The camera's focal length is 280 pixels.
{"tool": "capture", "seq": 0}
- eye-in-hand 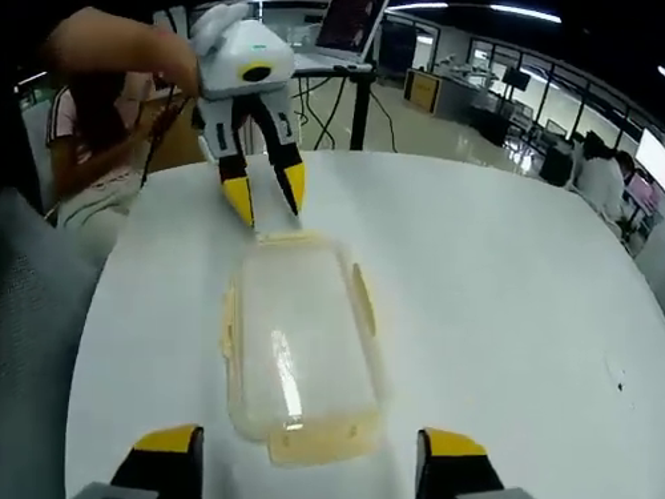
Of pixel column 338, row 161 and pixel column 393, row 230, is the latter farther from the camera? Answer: No
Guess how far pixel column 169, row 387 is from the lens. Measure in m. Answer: Approx. 0.157 meters
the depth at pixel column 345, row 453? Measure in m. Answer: Approx. 0.142 meters
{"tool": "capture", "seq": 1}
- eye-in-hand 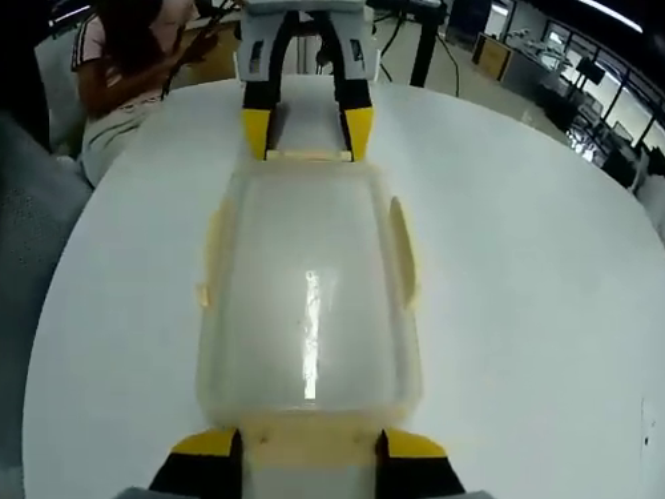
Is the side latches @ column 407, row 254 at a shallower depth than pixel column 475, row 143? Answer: Yes
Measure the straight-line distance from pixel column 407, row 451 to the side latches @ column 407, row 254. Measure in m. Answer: Approx. 0.113 meters
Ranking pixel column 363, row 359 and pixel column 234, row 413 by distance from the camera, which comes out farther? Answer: Pixel column 363, row 359
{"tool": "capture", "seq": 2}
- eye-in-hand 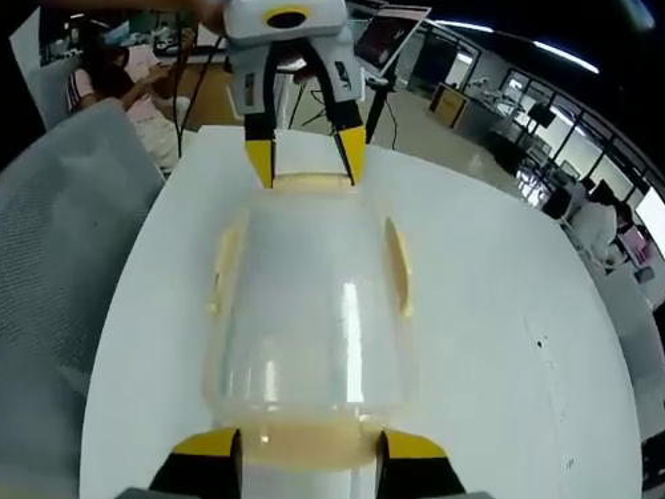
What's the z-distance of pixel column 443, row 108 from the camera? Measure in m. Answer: Approx. 3.952 meters
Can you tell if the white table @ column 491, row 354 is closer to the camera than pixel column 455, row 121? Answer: Yes
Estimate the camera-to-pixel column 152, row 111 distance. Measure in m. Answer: Approx. 0.768 meters
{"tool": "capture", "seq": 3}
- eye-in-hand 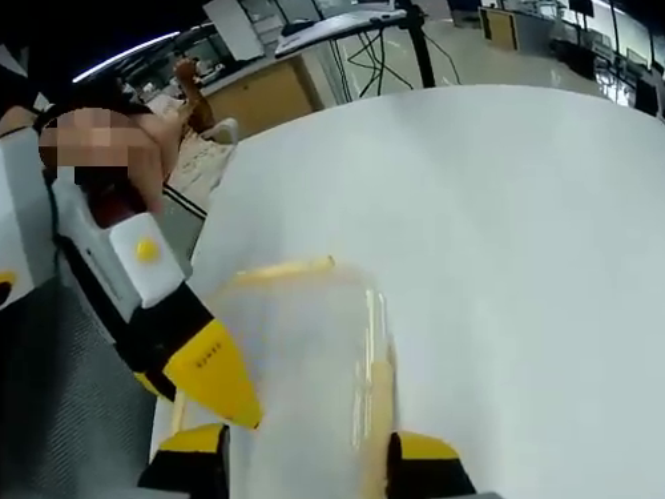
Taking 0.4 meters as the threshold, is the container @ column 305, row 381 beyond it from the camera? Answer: No
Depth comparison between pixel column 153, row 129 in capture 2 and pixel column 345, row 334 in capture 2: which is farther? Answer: Pixel column 153, row 129 in capture 2
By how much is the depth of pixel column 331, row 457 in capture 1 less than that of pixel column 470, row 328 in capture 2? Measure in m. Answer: 0.225 meters
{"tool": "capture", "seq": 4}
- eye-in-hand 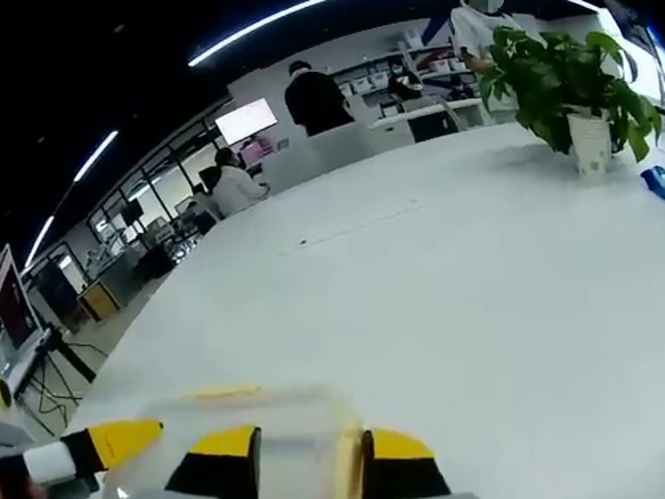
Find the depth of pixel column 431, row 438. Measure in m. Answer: Approx. 0.141 meters
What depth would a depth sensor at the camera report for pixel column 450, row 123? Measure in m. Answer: Approx. 3.159 meters
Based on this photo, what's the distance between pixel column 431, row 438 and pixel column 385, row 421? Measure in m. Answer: Approx. 0.037 meters
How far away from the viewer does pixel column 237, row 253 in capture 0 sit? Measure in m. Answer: Approx. 0.263 meters
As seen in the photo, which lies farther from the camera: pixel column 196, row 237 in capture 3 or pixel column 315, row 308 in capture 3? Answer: Pixel column 196, row 237 in capture 3
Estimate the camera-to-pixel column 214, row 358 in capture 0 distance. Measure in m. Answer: Approx. 0.181 meters
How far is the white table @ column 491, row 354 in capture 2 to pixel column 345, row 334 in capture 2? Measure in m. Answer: Approx. 0.231 meters
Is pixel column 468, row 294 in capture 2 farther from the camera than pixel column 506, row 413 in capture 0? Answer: Yes
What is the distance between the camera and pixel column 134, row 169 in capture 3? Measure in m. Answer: Approx. 0.096 meters
